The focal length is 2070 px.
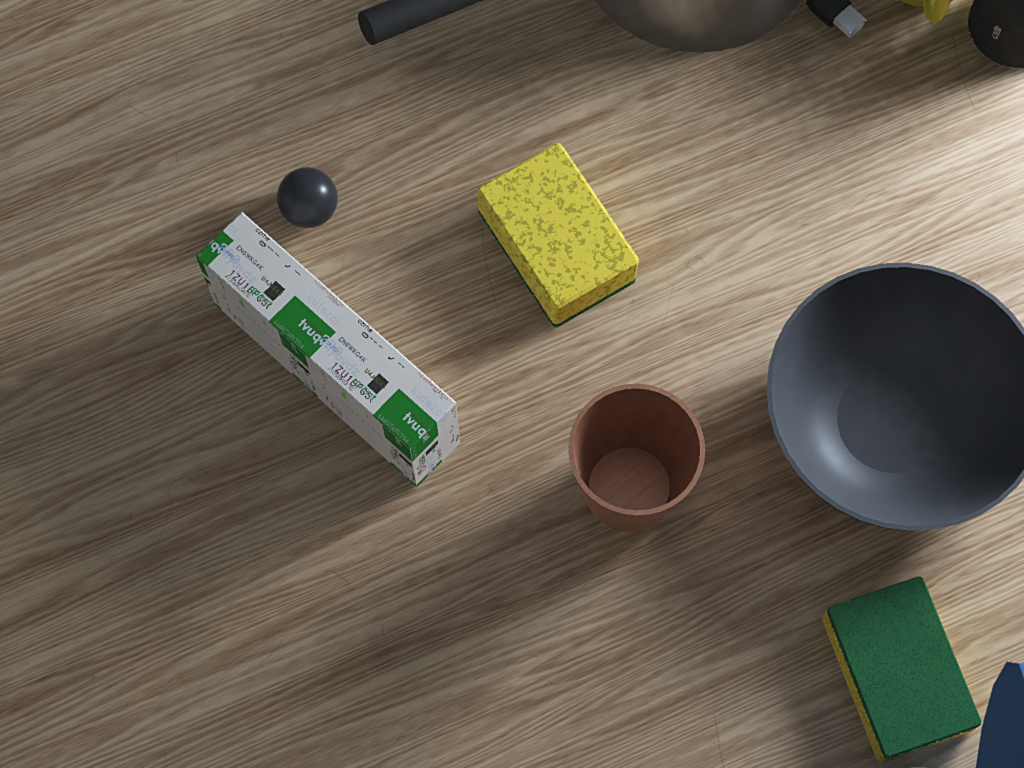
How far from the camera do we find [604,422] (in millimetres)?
1266

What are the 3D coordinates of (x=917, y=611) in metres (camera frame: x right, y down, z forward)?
(0.246, 0.138, 1.254)

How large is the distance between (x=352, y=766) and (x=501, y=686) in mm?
103

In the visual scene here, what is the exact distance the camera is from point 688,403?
4.346ft

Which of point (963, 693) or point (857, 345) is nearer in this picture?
point (963, 693)

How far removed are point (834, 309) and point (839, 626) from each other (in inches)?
7.94

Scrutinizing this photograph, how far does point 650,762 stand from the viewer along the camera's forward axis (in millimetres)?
1255

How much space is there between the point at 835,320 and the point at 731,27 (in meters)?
0.213

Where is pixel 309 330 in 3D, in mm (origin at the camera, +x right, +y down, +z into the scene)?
(-122, -32, 1248)

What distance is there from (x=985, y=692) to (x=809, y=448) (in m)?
0.184

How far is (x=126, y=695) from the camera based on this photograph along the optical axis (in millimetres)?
1268

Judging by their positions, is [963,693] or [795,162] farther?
[795,162]

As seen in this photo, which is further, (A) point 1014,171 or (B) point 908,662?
(A) point 1014,171

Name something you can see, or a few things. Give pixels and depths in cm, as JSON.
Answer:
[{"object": "ball", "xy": [307, 197], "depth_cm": 132.8}, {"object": "plug", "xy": [837, 15], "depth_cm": 139.5}]

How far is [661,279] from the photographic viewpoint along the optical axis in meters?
1.351

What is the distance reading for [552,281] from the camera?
4.296 ft

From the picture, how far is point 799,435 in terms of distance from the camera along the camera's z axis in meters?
1.297

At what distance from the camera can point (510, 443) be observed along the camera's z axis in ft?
4.320
